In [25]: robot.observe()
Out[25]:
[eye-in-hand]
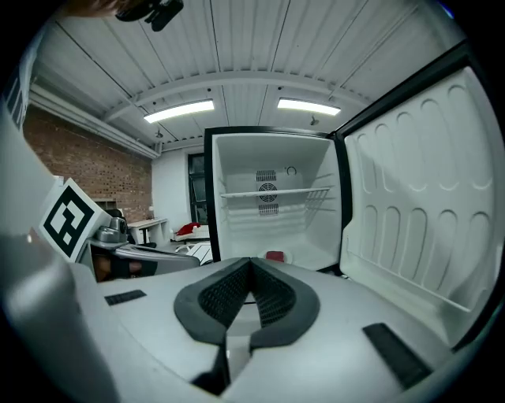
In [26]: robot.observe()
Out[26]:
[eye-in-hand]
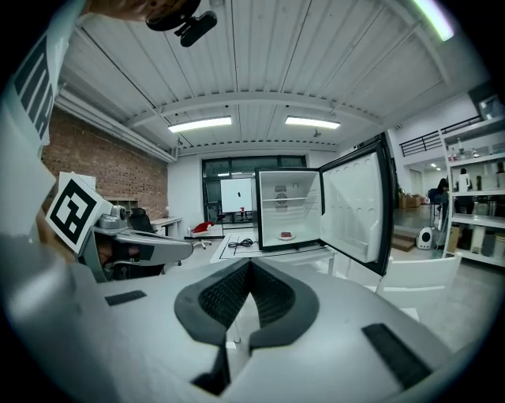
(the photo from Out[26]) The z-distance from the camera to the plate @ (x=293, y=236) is 0.724 m.
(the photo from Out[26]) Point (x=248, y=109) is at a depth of 2.066 m.
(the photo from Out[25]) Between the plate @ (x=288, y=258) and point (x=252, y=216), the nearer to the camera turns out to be the plate @ (x=288, y=258).
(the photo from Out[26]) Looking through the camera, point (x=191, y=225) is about 3.518 m away.
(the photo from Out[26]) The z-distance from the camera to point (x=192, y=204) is 3.543 m.
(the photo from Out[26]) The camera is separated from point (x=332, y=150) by 3.704 m.
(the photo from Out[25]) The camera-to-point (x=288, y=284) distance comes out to 0.060 m.
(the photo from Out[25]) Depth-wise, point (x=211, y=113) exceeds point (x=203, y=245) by 1.391 m.
